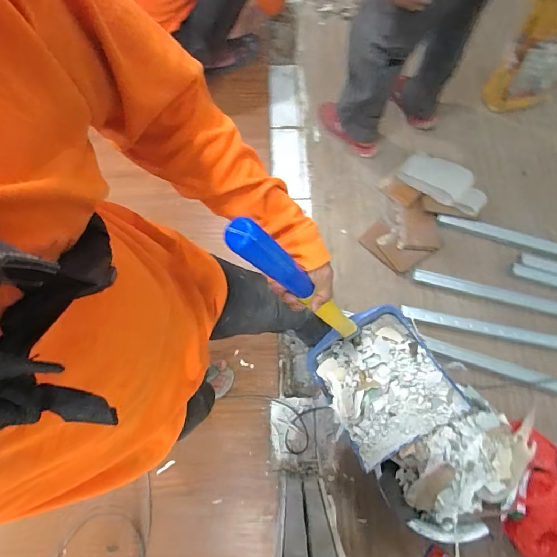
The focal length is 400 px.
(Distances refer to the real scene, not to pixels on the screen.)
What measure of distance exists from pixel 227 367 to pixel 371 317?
1.856 ft

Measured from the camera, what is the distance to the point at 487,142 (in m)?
1.416

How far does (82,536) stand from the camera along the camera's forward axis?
111.9cm

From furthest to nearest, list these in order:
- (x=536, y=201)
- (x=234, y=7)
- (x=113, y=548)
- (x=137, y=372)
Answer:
(x=536, y=201), (x=234, y=7), (x=113, y=548), (x=137, y=372)

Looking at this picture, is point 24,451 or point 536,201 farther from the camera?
point 536,201

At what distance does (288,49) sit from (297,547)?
5.751 feet

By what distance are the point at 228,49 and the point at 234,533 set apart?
167.0cm

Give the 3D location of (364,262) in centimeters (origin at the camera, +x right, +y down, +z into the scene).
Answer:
(29.8, -5.5, 135.1)

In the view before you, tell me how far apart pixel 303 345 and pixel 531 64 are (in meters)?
1.204

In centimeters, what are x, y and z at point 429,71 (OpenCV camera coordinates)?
(50.4, -69.2, 128.6)

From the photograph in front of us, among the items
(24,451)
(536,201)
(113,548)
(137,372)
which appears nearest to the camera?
(24,451)

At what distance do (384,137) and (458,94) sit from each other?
1.205 feet

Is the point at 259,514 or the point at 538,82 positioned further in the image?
the point at 538,82

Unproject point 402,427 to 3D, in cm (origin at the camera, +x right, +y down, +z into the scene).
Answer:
(26.4, 31.5, 83.7)

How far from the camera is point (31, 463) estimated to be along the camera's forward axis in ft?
0.893

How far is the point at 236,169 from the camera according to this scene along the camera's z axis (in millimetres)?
412

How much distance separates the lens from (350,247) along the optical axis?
1367 millimetres

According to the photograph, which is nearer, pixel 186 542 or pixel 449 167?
pixel 186 542

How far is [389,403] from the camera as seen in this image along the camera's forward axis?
2.705 ft

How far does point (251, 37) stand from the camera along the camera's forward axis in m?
1.575

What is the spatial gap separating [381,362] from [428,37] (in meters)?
0.866

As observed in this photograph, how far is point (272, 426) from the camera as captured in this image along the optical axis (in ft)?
3.969

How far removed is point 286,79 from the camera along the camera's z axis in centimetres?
155.2
